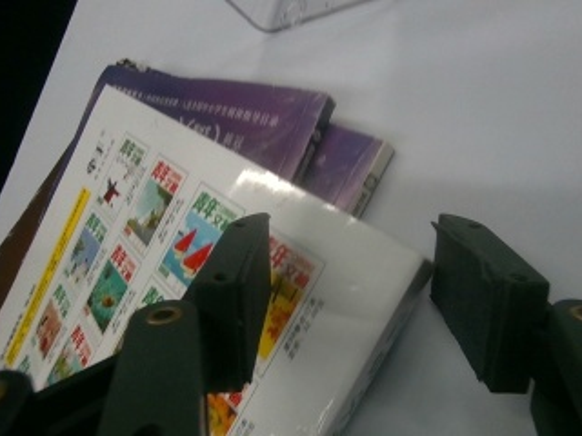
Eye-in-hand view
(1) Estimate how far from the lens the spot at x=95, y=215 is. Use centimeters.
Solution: Approx. 18.4 centimeters
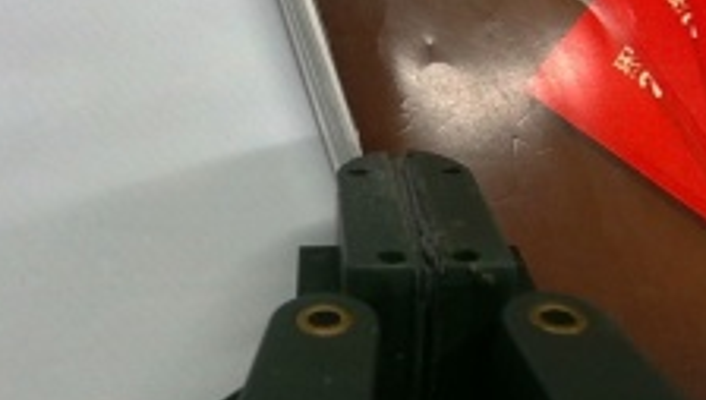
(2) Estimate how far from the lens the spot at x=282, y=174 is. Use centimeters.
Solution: Approx. 10.7 centimeters
